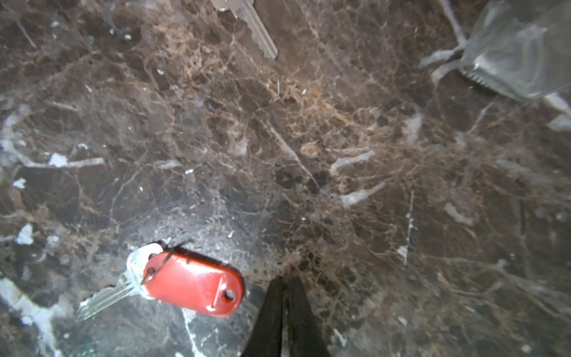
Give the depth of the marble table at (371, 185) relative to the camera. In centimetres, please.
About 10 cm
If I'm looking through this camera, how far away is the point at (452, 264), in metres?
About 0.10 m
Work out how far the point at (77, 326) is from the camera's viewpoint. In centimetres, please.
About 10 cm
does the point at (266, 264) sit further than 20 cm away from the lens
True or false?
False
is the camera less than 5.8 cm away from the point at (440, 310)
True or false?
False
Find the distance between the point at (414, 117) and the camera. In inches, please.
About 4 in
